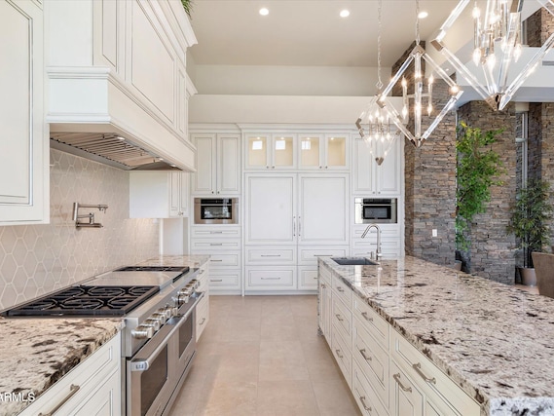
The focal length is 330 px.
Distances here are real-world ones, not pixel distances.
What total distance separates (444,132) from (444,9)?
1.60 metres

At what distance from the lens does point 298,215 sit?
16.9 feet

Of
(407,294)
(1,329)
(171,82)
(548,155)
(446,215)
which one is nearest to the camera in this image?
(1,329)

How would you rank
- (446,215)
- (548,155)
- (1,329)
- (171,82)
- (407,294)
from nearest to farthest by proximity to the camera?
1. (1,329)
2. (407,294)
3. (171,82)
4. (446,215)
5. (548,155)

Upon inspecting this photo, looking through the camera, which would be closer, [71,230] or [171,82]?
[71,230]

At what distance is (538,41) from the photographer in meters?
5.09

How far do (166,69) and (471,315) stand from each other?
2331 millimetres

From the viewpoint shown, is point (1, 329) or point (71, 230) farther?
point (71, 230)

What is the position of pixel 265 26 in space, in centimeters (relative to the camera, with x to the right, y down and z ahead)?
(-15, -237, 429)

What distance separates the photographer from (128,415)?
1.42m

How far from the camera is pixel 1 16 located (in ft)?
3.62

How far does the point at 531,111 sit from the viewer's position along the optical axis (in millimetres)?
6086

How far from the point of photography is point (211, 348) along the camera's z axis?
316 centimetres

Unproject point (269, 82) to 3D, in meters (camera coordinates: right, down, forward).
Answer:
(-0.13, -2.11, 5.50)

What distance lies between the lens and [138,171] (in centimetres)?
296

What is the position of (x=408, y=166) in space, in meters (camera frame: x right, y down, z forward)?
(2.01, -0.64, 5.01)

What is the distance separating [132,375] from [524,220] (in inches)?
260

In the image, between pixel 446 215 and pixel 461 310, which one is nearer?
pixel 461 310

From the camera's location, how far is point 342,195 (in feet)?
17.0

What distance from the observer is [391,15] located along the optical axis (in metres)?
4.04

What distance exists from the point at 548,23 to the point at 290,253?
17.5ft

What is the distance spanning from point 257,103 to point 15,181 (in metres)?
4.11

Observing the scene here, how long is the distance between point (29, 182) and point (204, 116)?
398 centimetres
